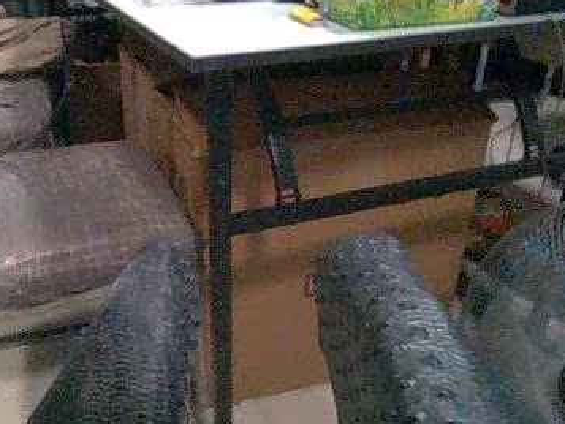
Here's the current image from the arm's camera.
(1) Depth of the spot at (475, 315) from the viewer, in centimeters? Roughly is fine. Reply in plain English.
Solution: From where the picture was taken, the spot at (475, 315) is about 95 centimeters away.
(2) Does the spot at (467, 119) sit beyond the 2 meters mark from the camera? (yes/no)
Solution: no
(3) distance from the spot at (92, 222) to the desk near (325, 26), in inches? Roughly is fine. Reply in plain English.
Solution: From the spot at (92, 222) to the desk near (325, 26) it is 16 inches.
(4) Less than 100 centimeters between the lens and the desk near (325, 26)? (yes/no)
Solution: yes
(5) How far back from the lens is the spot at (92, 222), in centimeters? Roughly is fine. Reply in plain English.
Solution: The spot at (92, 222) has a depth from the camera of 88 centimeters.
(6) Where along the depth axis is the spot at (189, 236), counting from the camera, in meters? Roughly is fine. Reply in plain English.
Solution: The z-distance from the camera to the spot at (189, 236) is 0.87 meters.
